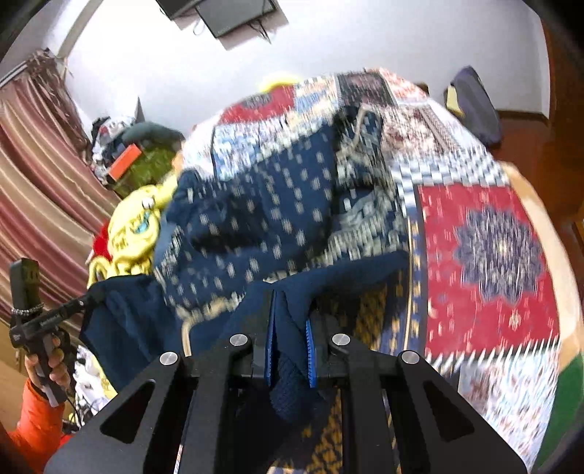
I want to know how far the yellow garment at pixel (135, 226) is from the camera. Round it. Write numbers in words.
Forty-seven centimetres.
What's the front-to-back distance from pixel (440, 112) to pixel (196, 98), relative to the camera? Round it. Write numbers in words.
Eighty-three centimetres.
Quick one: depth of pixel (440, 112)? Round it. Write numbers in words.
Thirty-six centimetres.
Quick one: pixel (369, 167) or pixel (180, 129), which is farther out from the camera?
Pixel (180, 129).
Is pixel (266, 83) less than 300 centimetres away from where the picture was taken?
Yep.
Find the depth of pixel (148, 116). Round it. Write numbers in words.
One hundred twenty-eight centimetres.
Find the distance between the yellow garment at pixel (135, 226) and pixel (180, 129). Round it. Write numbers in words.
One hundred twenty-eight centimetres.
